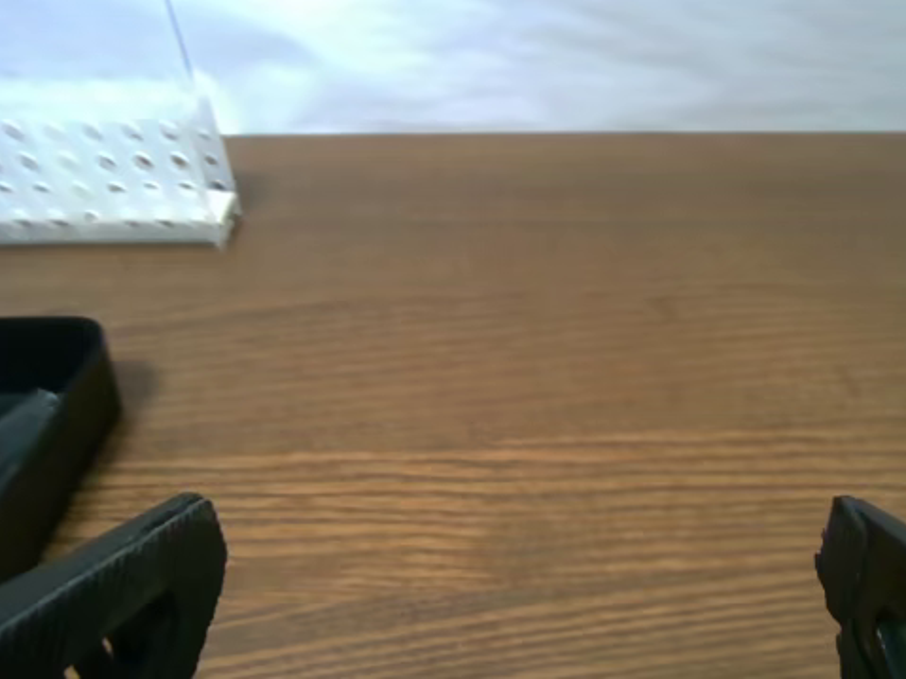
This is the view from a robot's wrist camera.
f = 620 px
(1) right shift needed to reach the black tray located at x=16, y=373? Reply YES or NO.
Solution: NO.
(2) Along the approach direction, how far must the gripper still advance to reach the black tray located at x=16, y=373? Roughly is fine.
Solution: About 0.16 m along the axis.
